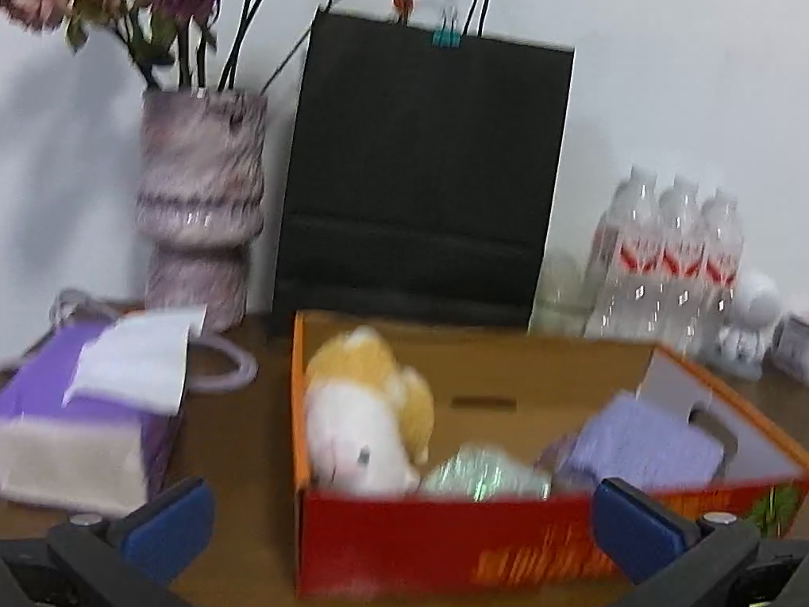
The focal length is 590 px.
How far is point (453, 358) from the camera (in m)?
0.487
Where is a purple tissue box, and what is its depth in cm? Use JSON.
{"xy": [87, 454], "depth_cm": 28.5}
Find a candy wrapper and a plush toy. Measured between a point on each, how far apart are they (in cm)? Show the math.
Candy wrapper: at (479, 472), depth ≈ 31.9 cm
Plush toy: at (369, 407), depth ≈ 33.3 cm
Difference across the image ≈ 7.0 cm
Depth difference = 33.3 − 31.9 = 1.4 cm
Distance = √(difference across the image² + depth difference²) = √(7.0² + 1.4²) = 7.1 cm
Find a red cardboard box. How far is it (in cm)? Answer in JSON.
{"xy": [510, 390], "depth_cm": 50.7}
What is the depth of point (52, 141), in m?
0.588
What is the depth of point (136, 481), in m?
0.296
